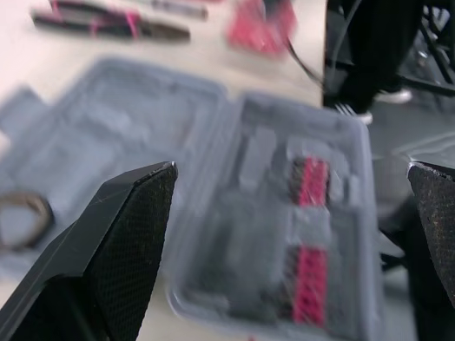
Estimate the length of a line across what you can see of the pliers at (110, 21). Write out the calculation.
Physical size ≈ 16.1 cm
Edge pixels: (47, 10), (189, 35)
Size in the image = √((189 - 47)² + (35 - 10)²) = 144 px
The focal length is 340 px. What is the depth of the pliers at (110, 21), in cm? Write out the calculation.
Distance = focal length · physical size / size in the image = 340 · 16.1 / 144 = 38.0 cm
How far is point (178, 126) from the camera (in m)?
0.279
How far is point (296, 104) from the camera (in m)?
0.307
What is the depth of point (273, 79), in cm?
36.7
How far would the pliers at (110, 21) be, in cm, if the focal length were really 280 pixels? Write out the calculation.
Distance = focal length · physical size / size in the image = 280 · 16.1 / 144 = 31.3 cm
